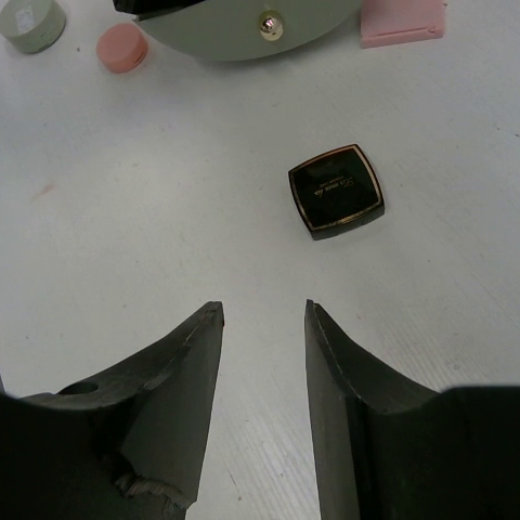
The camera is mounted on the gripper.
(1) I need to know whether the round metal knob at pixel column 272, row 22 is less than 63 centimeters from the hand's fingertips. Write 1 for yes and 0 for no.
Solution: 1
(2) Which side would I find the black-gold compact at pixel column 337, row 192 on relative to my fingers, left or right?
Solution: right
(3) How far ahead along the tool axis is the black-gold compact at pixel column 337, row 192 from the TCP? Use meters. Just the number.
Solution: 0.177
